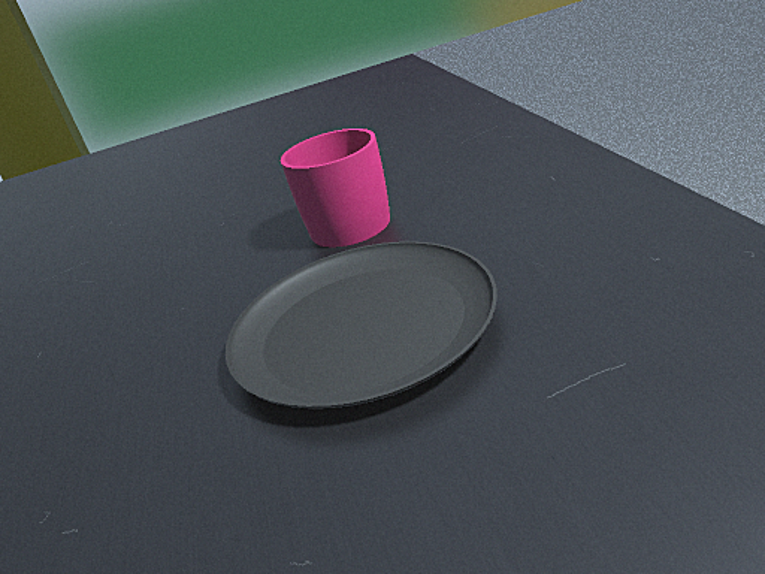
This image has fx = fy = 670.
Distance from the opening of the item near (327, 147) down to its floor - 2.0 inches
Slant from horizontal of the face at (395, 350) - 0 degrees
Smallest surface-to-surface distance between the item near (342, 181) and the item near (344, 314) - 1.0 inches
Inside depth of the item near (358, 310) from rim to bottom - 0.3 inches
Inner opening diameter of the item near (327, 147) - 2.2 inches
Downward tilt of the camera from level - 30 degrees
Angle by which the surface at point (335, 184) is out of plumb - 1 degree
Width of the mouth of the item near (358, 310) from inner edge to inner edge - 5.2 inches
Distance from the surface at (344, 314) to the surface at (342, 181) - 3.6 inches
